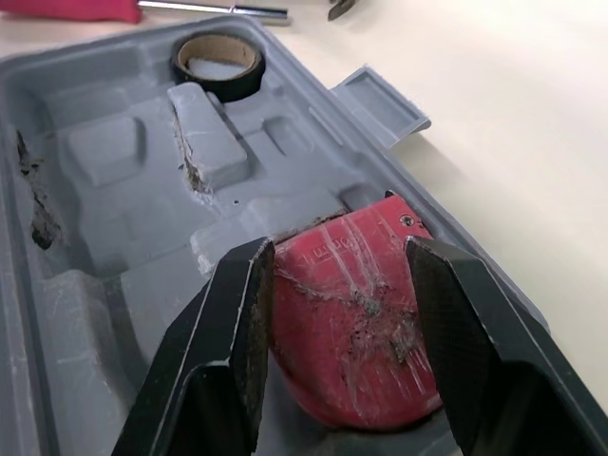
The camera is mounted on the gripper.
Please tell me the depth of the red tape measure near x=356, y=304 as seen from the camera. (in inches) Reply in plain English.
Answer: 3.8 inches.
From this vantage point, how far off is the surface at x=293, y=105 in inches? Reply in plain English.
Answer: Approximately 6.5 inches.
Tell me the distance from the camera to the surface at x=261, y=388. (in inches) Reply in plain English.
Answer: Approximately 3.5 inches.
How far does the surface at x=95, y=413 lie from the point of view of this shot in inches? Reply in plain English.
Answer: Depth: 3.3 inches.
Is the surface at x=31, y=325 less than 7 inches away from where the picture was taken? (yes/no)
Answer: Yes
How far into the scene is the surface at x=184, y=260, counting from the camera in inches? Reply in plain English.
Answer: I'd say 4.7 inches.
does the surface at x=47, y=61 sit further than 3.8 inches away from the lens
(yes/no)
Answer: Yes
